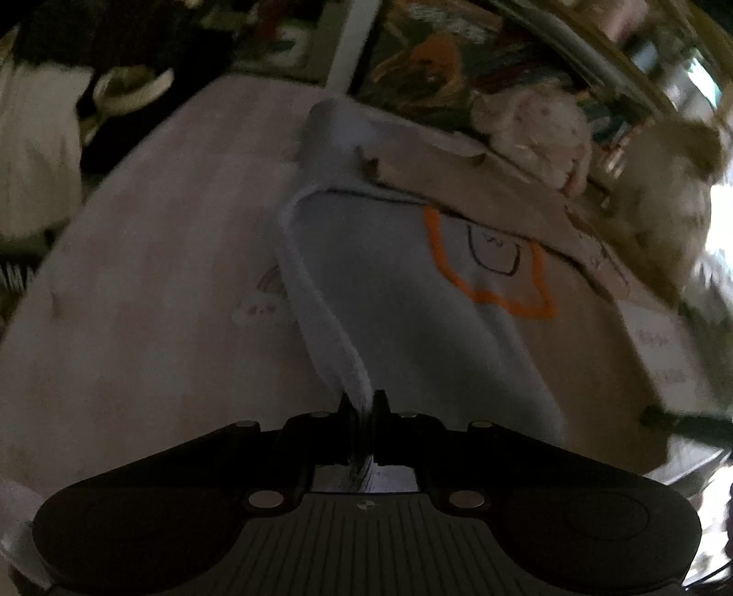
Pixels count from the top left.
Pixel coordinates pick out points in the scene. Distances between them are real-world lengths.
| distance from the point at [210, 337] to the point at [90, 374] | 3.0 inches. |
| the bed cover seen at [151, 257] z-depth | 7.5 inches. |
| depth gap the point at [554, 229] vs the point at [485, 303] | 4.5 inches. |
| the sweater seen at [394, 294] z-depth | 8.4 inches. |
